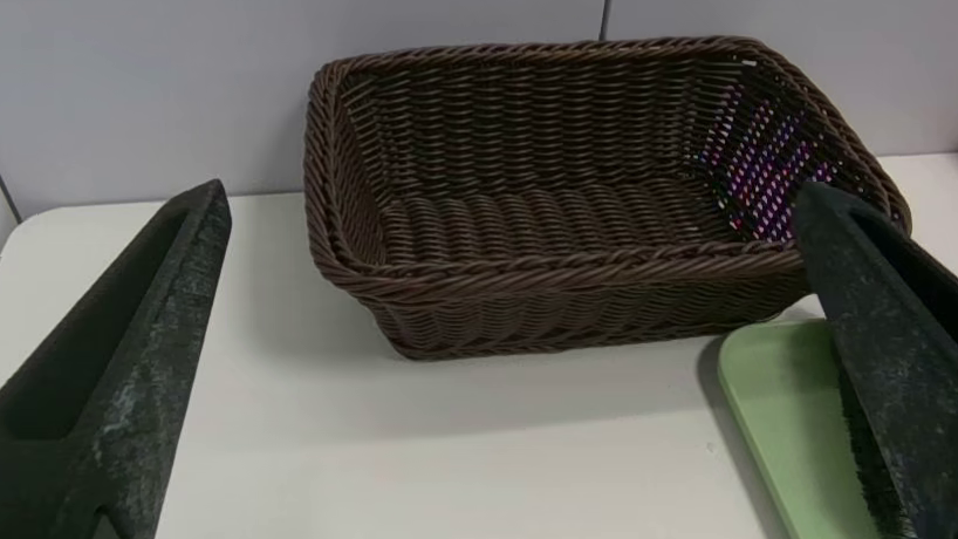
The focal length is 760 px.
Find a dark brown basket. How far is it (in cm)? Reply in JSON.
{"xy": [551, 183], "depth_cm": 52.5}
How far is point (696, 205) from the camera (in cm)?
51.0
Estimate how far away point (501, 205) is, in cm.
51.2
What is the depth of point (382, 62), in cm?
46.4
